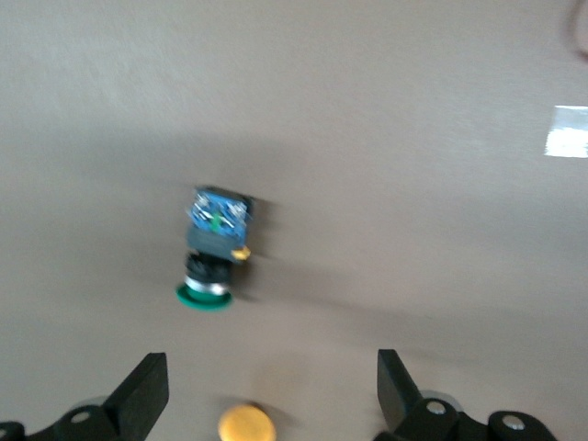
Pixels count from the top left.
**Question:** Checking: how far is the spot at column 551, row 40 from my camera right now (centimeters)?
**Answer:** It's 20.2 centimetres away.

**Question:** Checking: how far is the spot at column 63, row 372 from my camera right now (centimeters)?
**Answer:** It's 29.6 centimetres away.

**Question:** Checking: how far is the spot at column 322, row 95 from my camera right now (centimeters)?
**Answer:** It's 22.3 centimetres away.

